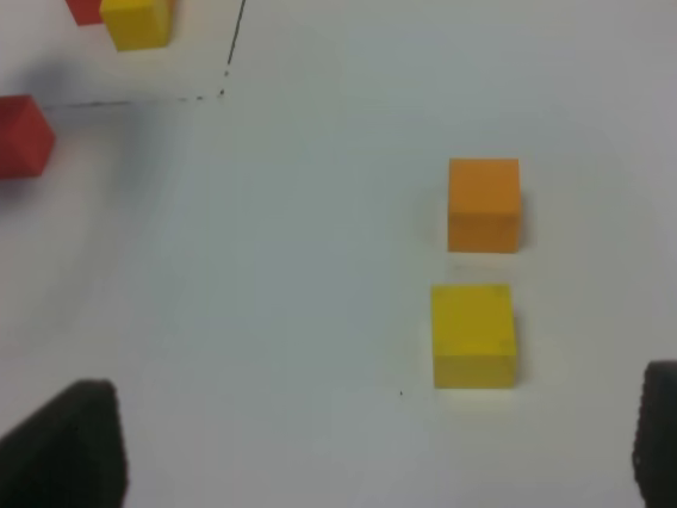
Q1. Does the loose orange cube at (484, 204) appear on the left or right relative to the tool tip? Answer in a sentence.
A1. In the photo, the loose orange cube at (484, 204) is found to the right of the gripper.

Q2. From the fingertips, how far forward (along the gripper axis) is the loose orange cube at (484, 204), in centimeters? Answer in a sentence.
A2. For the fingertips to be even with the loose orange cube at (484, 204), the arm must advance 27.5 cm.

